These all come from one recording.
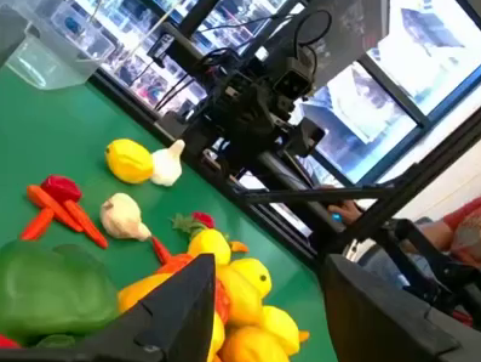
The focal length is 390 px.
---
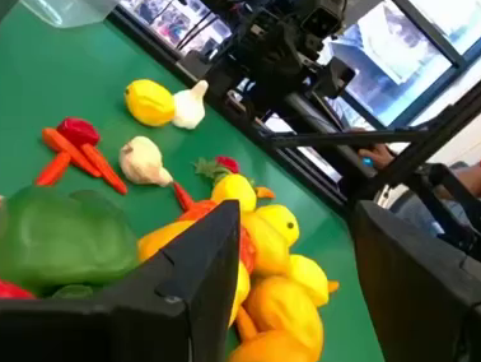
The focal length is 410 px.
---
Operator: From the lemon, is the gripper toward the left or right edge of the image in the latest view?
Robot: right
